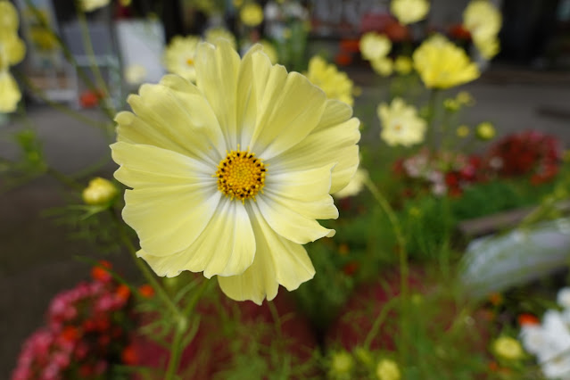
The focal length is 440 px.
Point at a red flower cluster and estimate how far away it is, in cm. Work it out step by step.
Location: (525, 156)
Opposite edges: (486, 156), (561, 156)
Apparent size = 561 - 486 = 75 px
True size: about 9.5 cm
Depth = focal length * true size / apparent size = 440 * 9.5 / 75 = 55.7 cm
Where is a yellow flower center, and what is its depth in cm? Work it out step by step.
Location: (241, 175)
Opposite edges: (238, 145), (242, 202)
Apparent size = sqrt((242 - 238)^2 + (202 - 145)^2) = 57 px
True size: about 1.7 cm
Depth = focal length * true size / apparent size = 440 * 1.7 / 57 = 13.1 cm
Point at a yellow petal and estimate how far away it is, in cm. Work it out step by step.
Location: (213, 246)
Opposite edges: (157, 274), (251, 227)
Apparent size = sqrt((251 - 157)^2 + (274 - 227)^2) = 105 px
True size: about 2.8 cm
Depth = focal length * true size / apparent size = 440 * 2.8 / 105 = 11.7 cm
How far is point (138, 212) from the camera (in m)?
0.108
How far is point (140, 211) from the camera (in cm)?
10.8
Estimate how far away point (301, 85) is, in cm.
11.3
